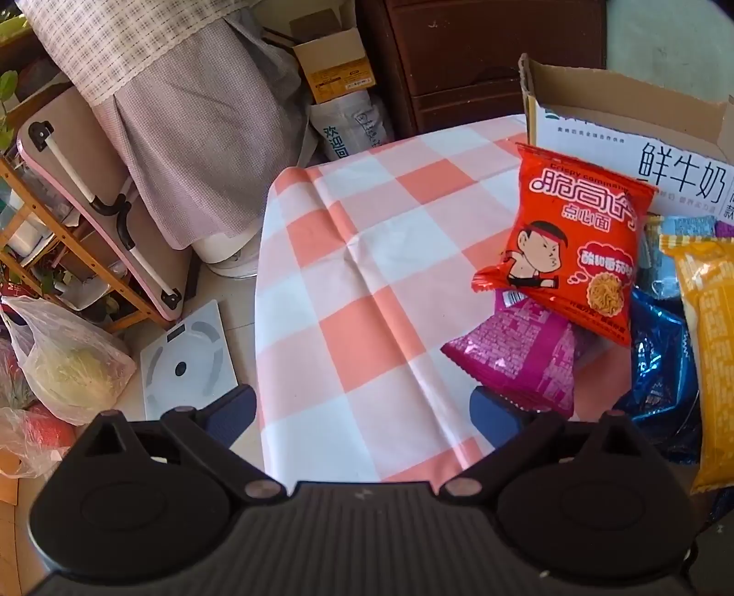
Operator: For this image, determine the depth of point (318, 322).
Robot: 22.7 centimeters
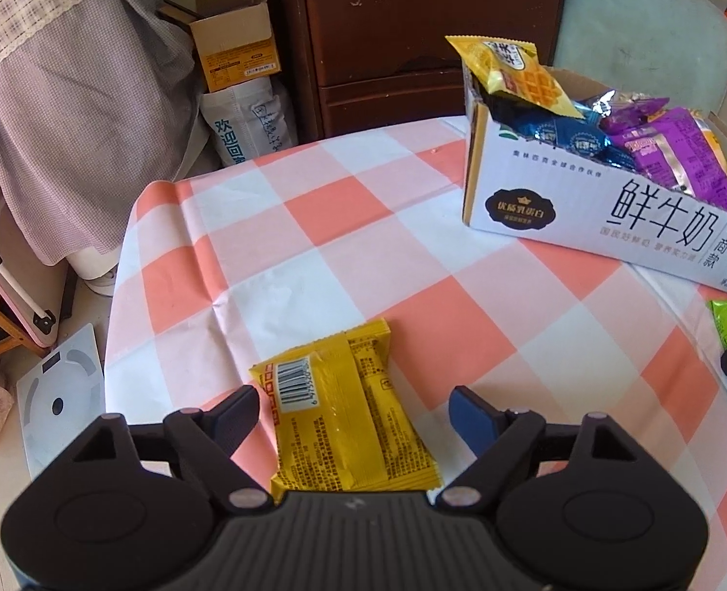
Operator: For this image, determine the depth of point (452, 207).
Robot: 22.6 centimeters
